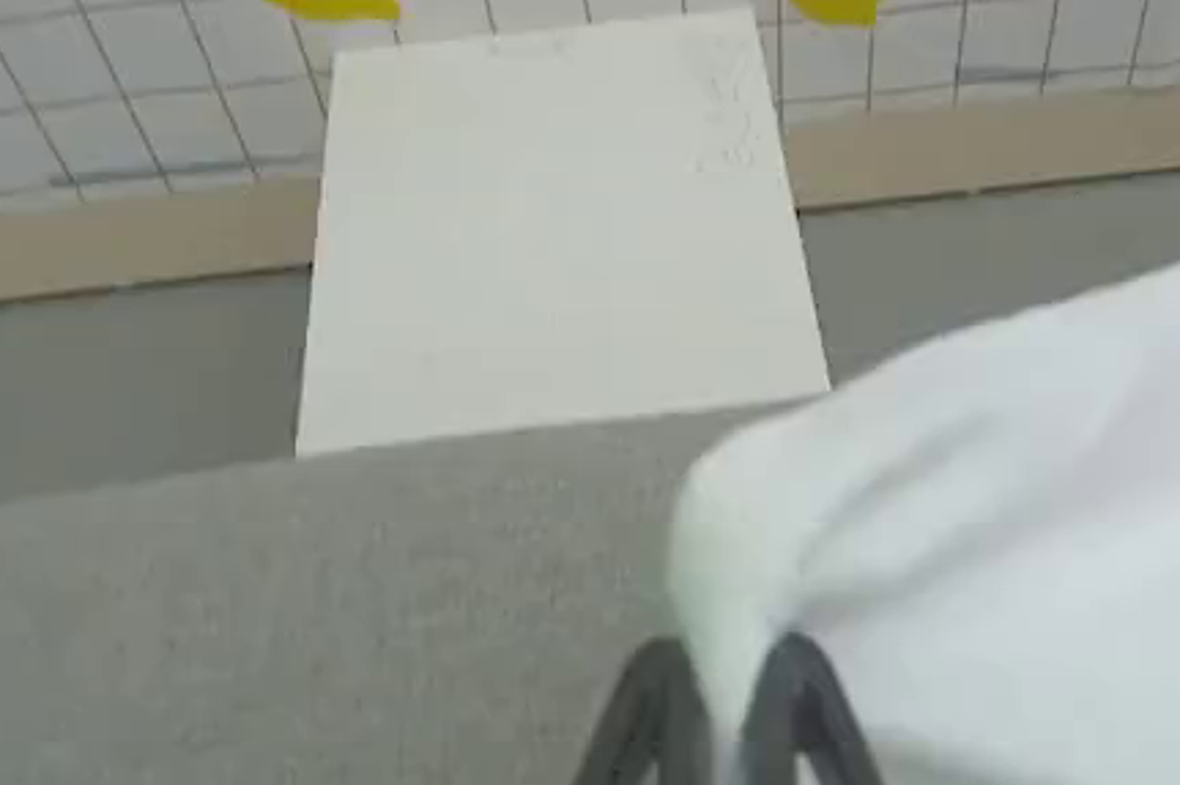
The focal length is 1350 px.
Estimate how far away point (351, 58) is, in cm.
71.5
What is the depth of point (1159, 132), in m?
0.809
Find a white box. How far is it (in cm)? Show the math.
Position in the image: (557, 239)
Edge pixels: (317, 256), (792, 197)
Apparent size = √((792 - 317)² + (256 - 197)²) = 479 px
Physical size ≈ 22.4 cm
Depth = focal length × physical size / apparent size = 1350 × 22.4 / 479 = 63.1 cm
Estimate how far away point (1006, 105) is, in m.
0.784
